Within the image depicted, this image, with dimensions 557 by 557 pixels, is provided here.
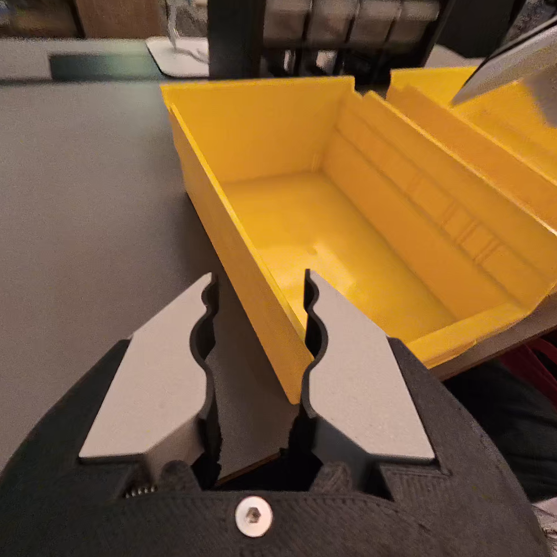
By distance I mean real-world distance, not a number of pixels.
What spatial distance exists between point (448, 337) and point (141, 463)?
21.2 centimetres

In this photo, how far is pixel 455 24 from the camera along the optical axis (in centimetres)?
106.0

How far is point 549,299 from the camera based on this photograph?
0.339 m

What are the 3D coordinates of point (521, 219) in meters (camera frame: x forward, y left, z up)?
(0.234, -0.171, 0.039)

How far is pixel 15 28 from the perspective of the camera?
213.5 centimetres

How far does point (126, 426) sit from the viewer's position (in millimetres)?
64

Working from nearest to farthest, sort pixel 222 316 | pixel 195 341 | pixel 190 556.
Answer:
pixel 190 556 < pixel 195 341 < pixel 222 316

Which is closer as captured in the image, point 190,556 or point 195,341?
point 190,556

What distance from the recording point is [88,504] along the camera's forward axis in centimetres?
5.0

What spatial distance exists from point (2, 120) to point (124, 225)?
0.830 feet

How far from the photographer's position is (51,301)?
0.789 ft

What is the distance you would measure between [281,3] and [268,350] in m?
0.352

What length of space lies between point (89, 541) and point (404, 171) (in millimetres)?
341

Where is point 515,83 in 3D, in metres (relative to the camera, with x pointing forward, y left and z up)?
(0.474, -0.326, 0.265)

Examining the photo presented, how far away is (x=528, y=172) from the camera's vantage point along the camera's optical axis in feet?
0.937

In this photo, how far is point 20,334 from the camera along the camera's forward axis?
0.219 metres

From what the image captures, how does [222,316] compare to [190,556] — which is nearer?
[190,556]
